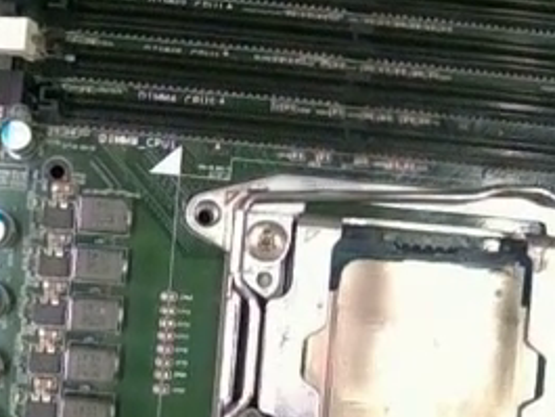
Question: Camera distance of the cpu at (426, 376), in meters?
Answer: 0.174 meters.

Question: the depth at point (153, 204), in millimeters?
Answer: 176 millimeters.

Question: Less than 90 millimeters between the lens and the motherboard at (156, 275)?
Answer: No.

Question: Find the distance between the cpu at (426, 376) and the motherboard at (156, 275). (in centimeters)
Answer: 6.0 centimeters.

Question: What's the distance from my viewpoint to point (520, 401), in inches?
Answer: 7.0 inches.

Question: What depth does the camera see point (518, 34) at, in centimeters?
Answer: 18.9 centimeters.

